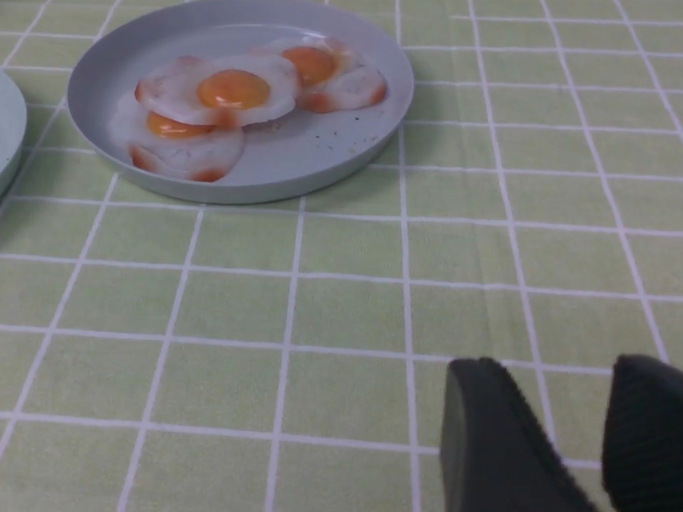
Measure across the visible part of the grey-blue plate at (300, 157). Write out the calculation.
True span ≈ 18.3 cm
Edges: (70, 113), (414, 87)
Apparent span = √((414 - 70)² + (113 - 87)²) = 345 px
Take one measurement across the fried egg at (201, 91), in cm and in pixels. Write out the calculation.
True span ≈ 8.7 cm
Edges: (134, 94), (299, 89)
Apparent span = √((299 - 134)² + (94 - 89)²) = 165 px
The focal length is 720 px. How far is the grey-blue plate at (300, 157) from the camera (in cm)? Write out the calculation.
Distance from the camera = focal length · true span / apparent span = 720 · 18.3 / 345 = 38.2 cm
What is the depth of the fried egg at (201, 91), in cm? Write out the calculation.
Distance from the camera = focal length · true span / apparent span = 720 · 8.7 / 165 = 38.0 cm
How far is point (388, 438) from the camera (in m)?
0.256
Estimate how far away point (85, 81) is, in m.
0.404
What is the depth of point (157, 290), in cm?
30.9
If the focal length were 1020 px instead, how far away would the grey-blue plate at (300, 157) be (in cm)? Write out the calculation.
Distance from the camera = focal length · true span / apparent span = 1020 · 18.3 / 345 = 54.1 cm
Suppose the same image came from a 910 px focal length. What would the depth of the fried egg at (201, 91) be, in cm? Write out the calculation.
Distance from the camera = focal length · true span / apparent span = 910 · 8.7 / 165 = 48.0 cm
